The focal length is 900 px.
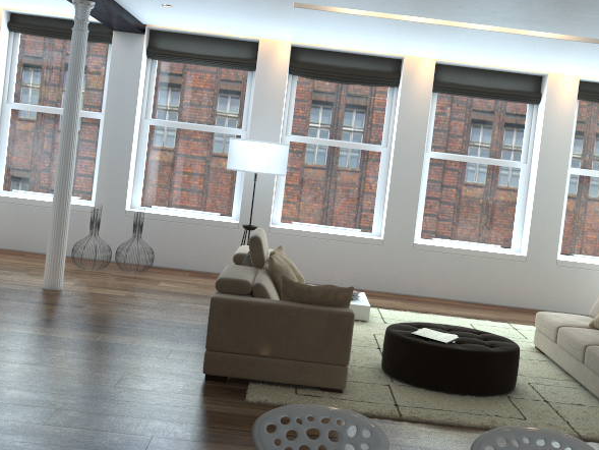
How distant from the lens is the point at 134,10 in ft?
32.7

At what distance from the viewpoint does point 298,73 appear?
1156 centimetres

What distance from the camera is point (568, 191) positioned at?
11.7 m

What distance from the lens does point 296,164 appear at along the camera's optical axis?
11715mm

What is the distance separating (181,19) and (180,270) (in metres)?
3.16

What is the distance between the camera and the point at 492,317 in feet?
34.6

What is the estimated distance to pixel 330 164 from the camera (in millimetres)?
11717

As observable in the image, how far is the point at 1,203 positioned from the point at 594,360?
7.60 metres

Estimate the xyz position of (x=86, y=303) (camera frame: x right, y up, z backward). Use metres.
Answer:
(-2.00, -0.74, -8.58)

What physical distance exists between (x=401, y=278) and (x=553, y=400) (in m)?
4.79

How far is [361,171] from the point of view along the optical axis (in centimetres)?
1172

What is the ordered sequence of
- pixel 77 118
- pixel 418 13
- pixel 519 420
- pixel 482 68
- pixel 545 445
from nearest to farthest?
pixel 545 445
pixel 519 420
pixel 418 13
pixel 77 118
pixel 482 68

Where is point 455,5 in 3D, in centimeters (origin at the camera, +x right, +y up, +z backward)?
(129, 181, -736)

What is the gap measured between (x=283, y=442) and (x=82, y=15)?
6.97 meters

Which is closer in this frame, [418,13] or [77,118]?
[418,13]

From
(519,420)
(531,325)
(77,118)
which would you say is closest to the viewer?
(519,420)

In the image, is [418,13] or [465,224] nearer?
[418,13]

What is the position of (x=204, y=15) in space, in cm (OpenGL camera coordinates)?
(-102, 227, -970)

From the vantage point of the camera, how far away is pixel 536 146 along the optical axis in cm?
1152

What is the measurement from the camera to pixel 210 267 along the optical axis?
37.7ft

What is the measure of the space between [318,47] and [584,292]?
460 cm

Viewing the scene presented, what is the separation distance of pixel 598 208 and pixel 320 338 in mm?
6732
